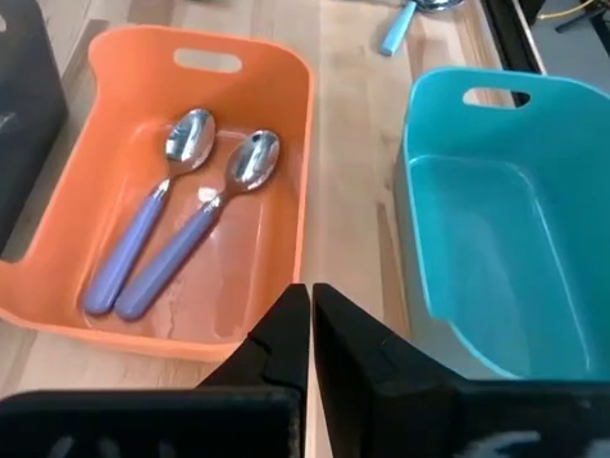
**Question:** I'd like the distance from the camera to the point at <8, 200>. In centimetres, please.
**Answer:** 25.3 centimetres.

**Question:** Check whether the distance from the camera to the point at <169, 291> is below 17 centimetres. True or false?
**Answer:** False.

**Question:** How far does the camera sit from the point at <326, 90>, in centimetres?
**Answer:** 37.7 centimetres.

